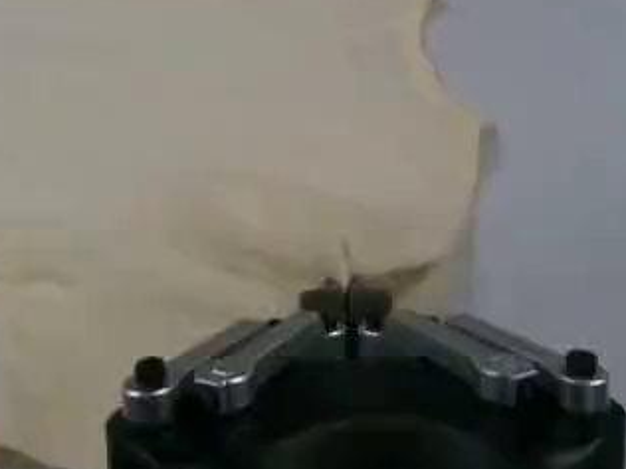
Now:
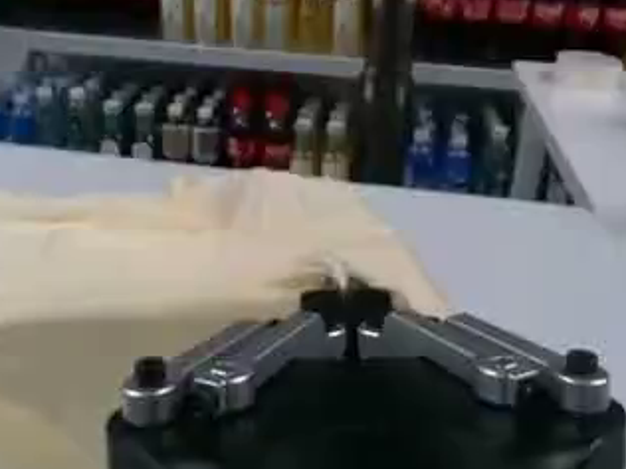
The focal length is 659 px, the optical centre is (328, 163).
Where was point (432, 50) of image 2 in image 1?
out of view
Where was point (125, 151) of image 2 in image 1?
hidden
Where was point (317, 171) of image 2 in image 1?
out of view
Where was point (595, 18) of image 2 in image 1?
out of view
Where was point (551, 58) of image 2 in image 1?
out of view
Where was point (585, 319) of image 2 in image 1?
[566, 13]
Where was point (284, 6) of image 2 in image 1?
out of view
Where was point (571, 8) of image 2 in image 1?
out of view
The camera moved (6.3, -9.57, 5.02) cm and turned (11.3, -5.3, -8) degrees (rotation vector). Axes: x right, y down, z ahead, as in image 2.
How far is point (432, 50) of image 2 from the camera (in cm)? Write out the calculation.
Same point in image 1: out of view, so can't triangulate
Depth: about 133.2 cm
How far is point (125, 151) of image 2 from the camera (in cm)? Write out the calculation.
Same point in image 1: hidden, so can't triangulate
Depth: about 147.6 cm
